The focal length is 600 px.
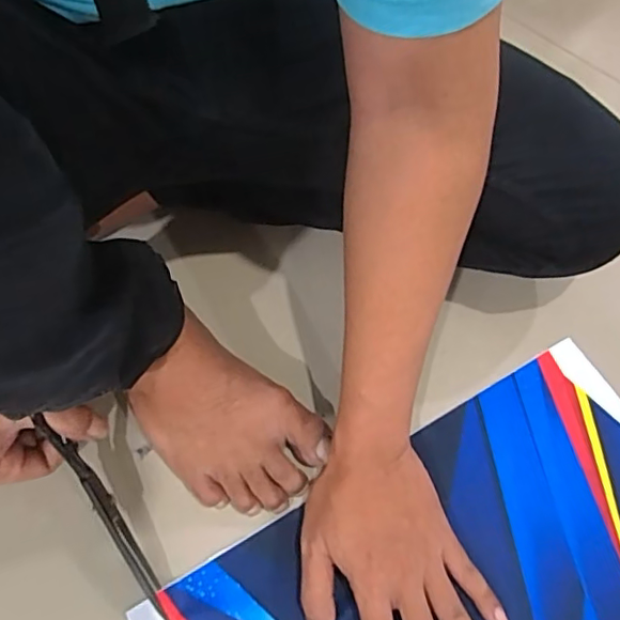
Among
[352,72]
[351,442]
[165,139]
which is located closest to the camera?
[352,72]

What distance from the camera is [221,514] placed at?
1.591 ft

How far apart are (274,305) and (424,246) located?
0.733ft

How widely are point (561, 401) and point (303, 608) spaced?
27.1cm

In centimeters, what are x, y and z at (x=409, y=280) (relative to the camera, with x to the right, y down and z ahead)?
(6.5, -2.0, 37.8)

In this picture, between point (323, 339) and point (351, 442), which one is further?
point (323, 339)

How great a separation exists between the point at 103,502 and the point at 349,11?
0.38 metres

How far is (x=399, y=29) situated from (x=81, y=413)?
1.124ft

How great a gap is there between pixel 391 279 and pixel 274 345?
0.625 feet

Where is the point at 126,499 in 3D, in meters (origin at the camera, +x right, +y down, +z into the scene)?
(-0.142, 0.147, 0.489)

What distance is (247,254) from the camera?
584mm

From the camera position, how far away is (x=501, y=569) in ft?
1.49

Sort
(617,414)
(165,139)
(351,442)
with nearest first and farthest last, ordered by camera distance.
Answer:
(165,139) < (351,442) < (617,414)

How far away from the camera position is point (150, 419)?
48.9cm

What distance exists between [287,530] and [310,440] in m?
0.07

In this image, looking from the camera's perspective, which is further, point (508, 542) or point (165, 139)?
point (508, 542)

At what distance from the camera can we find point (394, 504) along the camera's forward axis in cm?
44.2

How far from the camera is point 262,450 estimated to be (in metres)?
0.47

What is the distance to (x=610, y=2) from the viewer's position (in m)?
0.97

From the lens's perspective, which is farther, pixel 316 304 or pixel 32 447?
pixel 316 304

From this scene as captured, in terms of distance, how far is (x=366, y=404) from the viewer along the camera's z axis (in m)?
0.42

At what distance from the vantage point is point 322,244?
579 millimetres

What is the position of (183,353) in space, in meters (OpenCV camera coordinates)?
(-0.093, 0.031, 0.458)
